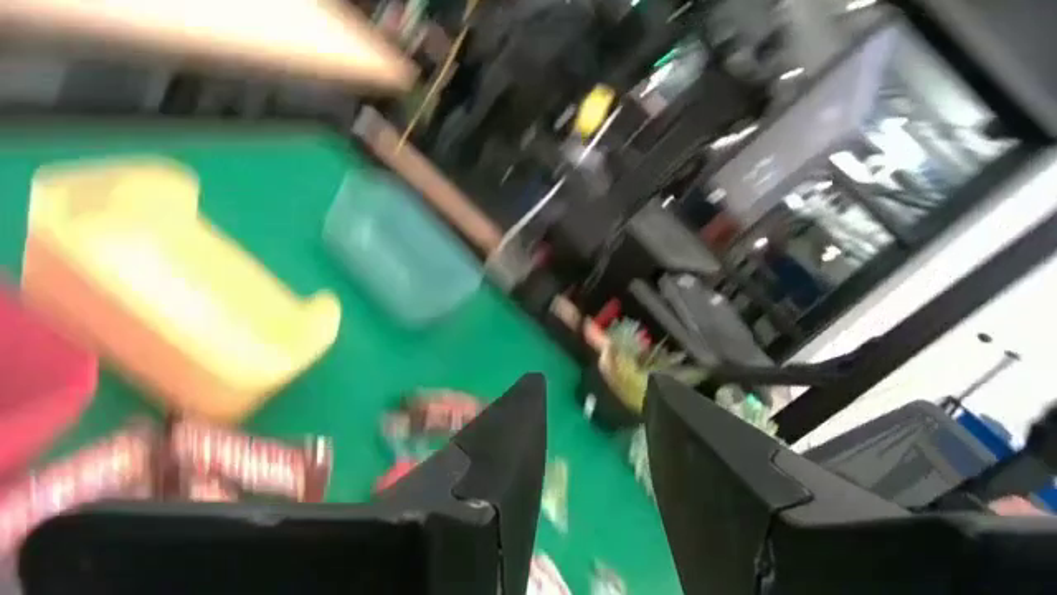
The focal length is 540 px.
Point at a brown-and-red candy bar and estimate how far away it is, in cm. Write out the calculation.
Pixel: (273, 468)
Opposite edges: (172, 450), (329, 471)
Size in the image = sqrt((329 - 172)**2 + (471 - 450)**2) = 158 px
Actual size ~ 8.4 cm
Distance = focal length * actual size / size in the image = 540 * 8.4 / 158 = 28.7 cm
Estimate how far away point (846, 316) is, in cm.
310.0
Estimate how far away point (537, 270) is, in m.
0.74
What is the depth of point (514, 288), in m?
0.73
